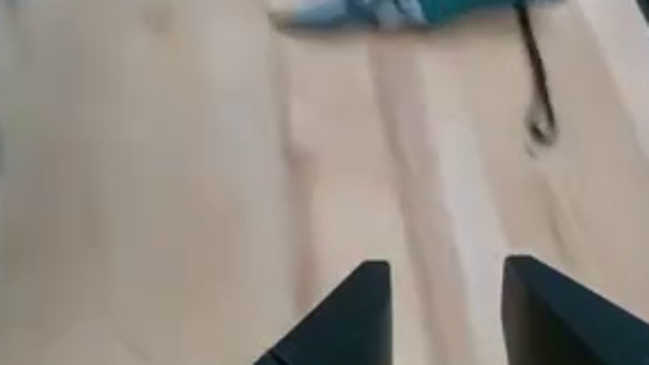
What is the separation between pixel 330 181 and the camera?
31.1cm

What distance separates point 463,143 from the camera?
1.112 ft

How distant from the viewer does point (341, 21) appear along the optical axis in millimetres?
362

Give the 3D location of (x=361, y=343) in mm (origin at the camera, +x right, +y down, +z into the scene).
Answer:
(4, 17, 77)

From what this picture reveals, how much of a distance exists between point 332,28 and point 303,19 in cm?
1.6

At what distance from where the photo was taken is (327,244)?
0.293 meters

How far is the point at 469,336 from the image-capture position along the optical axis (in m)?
0.282

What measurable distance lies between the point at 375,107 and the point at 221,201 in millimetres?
90

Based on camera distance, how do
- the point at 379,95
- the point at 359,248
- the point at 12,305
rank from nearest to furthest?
the point at 12,305, the point at 359,248, the point at 379,95

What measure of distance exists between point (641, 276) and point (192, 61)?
22.2 centimetres

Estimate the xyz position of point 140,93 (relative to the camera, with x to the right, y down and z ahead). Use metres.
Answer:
(-0.078, -0.038, 0.316)

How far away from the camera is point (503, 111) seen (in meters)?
0.357

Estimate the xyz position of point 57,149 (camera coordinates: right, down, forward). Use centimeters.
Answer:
(-10.4, -1.3, 29.2)

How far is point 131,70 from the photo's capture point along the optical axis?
322 millimetres

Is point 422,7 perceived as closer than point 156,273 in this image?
No

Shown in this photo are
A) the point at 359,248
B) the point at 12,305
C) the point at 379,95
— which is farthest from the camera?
the point at 379,95

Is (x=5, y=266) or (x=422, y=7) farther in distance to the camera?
(x=422, y=7)

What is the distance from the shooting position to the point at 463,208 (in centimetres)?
31.8

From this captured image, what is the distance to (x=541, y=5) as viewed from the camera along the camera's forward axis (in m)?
0.414

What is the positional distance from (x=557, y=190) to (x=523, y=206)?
0.88 inches

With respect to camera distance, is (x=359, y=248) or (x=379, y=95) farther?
(x=379, y=95)

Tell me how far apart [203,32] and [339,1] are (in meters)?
0.072

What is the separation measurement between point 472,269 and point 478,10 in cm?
16.0
